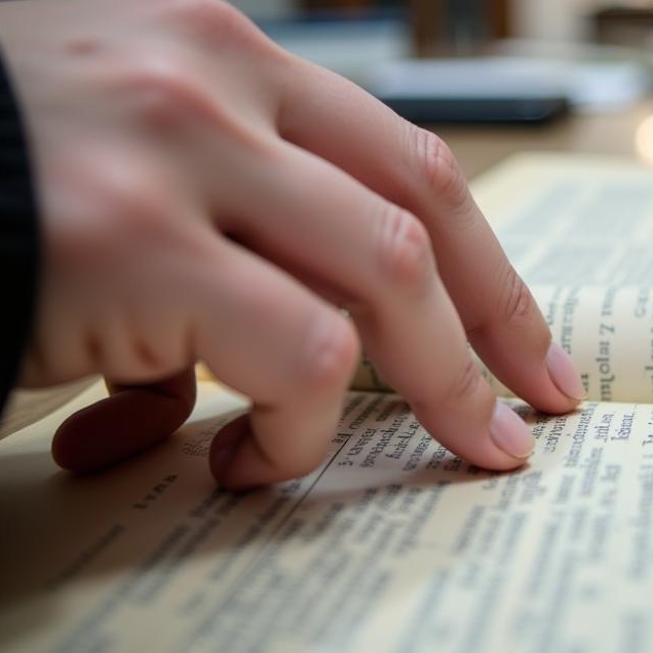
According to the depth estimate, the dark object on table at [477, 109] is 1189 mm from the camera.
